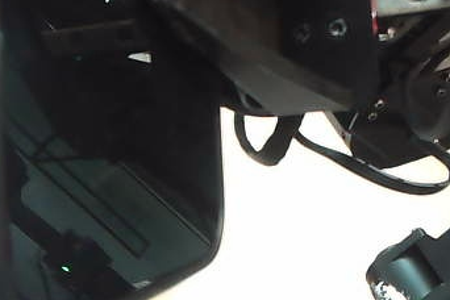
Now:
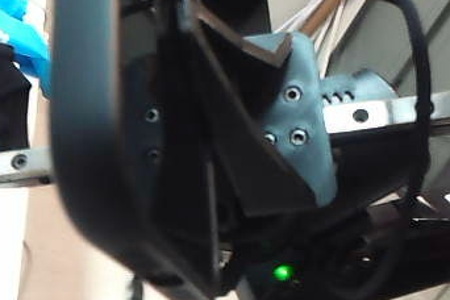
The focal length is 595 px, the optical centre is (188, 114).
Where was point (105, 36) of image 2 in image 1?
moved
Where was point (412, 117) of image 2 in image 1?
moved
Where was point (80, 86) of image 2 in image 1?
moved
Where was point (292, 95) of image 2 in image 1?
moved
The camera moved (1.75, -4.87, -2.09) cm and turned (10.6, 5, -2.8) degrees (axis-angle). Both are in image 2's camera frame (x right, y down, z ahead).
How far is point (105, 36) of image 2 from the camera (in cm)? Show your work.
Match in image 1: it moved, so can't triangulate
Estimated depth ~ 7.4 cm
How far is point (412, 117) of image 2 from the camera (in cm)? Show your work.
Match in image 1: it moved, so can't triangulate
Estimated depth ~ 19.2 cm
